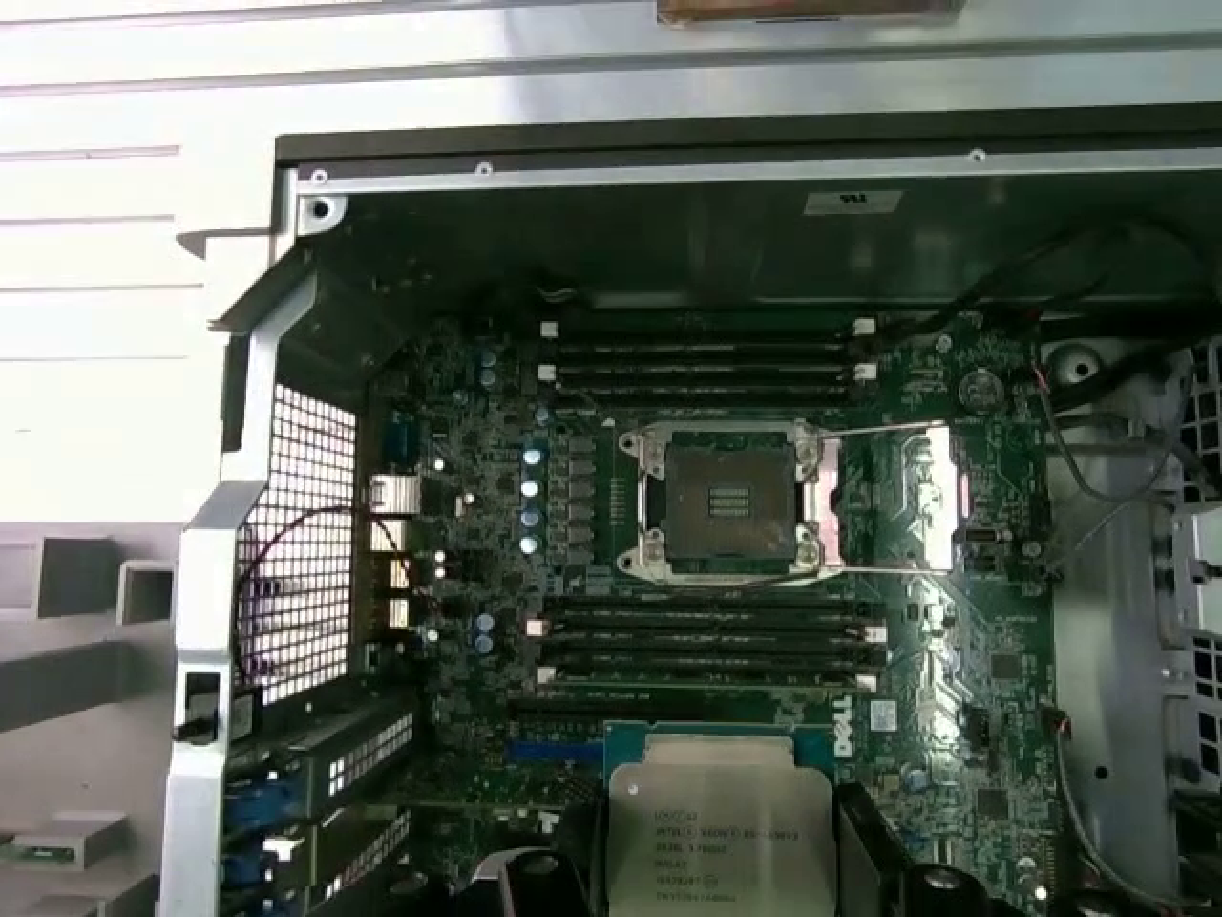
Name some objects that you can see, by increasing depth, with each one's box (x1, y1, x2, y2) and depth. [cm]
- black RAM slot: [542, 630, 863, 663]; 33.8 cm
- black RAM slot: [540, 642, 886, 672]; 33.9 cm
- black RAM slot: [544, 592, 884, 619]; 34.1 cm
- black RAM slot: [552, 655, 880, 690]; 34.2 cm
- green motherboard: [369, 309, 1060, 911]; 34.3 cm
- black RAM slot: [544, 611, 884, 636]; 34.3 cm
- black RAM slot: [556, 386, 852, 411]; 34.4 cm
- black RAM slot: [508, 695, 710, 722]; 34.5 cm
- metal CPU socket: [664, 445, 798, 562]; 34.6 cm
- gray plastic part: [0, 537, 120, 621]; 35.0 cm
- gray plastic part: [11, 812, 128, 871]; 35.0 cm
- gray plastic part: [116, 560, 176, 627]; 35.1 cm
- black RAM slot: [577, 374, 848, 399]; 35.5 cm
- black RAM slot: [559, 367, 850, 397]; 35.5 cm
- black RAM slot: [558, 350, 852, 380]; 35.6 cm
- black RAM slot: [558, 315, 850, 355]; 35.6 cm

